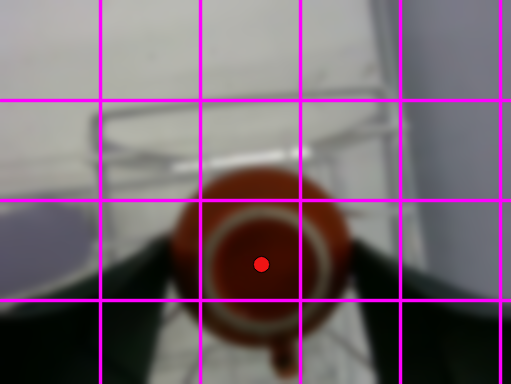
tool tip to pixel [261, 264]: 2.8 centimetres
